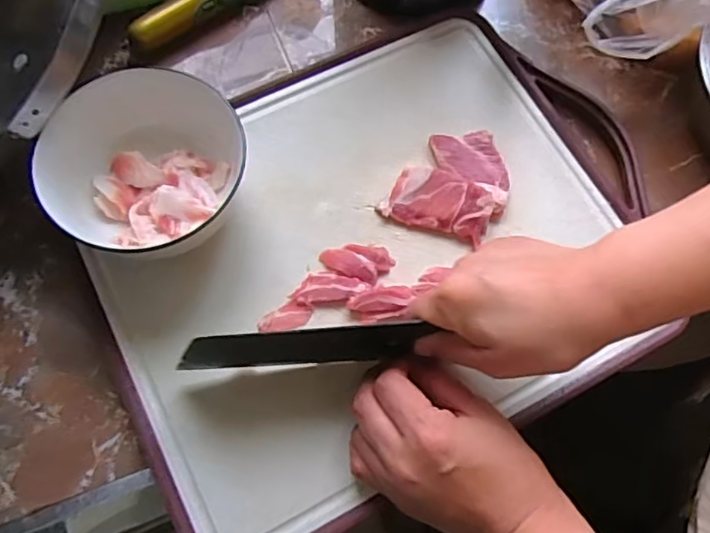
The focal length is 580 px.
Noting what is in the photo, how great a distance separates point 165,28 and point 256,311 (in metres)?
0.240

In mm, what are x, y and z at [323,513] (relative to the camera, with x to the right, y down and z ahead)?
(-19, 147, 348)

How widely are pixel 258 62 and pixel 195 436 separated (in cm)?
29.4

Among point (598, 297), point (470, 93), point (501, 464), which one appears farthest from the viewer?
point (470, 93)

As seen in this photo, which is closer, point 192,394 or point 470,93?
point 192,394

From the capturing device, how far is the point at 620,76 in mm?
480

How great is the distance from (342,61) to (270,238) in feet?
0.519

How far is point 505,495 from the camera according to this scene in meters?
0.300

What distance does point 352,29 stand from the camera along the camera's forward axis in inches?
19.03

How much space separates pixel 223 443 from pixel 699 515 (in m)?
0.268

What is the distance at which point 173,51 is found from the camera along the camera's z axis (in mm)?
468

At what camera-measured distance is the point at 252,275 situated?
15.68 inches

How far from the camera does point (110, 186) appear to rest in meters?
0.387

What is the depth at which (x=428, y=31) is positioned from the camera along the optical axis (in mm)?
468

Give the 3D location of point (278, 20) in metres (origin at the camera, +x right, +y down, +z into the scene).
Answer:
(-0.064, -0.204, 0.483)

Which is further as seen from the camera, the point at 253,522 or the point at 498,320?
the point at 253,522

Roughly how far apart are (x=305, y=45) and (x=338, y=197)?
0.486 feet

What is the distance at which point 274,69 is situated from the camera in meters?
0.470

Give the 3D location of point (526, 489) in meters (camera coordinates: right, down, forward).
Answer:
(0.088, 0.115, 0.301)

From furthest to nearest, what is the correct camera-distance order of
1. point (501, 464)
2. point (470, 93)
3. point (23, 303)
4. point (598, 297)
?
point (470, 93), point (23, 303), point (501, 464), point (598, 297)

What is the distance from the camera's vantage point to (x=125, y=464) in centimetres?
36.8

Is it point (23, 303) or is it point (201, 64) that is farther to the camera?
point (201, 64)

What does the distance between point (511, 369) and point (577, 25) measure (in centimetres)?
33.7
